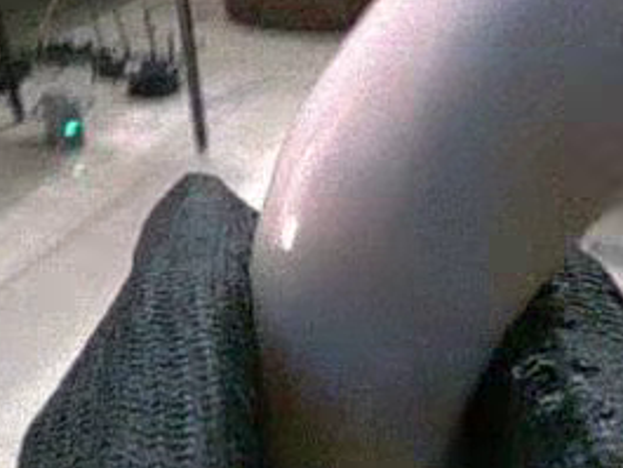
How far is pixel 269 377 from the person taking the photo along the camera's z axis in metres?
0.078

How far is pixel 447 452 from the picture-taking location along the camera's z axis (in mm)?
78

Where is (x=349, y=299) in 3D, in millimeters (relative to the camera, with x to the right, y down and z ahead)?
(3, 5, 72)

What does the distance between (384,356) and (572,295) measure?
1.7 cm

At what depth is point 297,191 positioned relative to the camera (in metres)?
0.076

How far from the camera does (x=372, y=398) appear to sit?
74mm

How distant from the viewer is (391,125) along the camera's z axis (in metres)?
0.069

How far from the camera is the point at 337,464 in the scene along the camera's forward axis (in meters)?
0.077

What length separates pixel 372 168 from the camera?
0.228ft

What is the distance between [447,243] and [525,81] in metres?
0.013

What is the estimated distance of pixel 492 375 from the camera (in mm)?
73

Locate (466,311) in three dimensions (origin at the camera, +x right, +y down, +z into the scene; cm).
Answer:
(1.1, 0.6, 7.1)

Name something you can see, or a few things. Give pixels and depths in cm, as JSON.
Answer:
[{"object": "dustpan handle", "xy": [546, 41], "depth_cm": 6.3}]
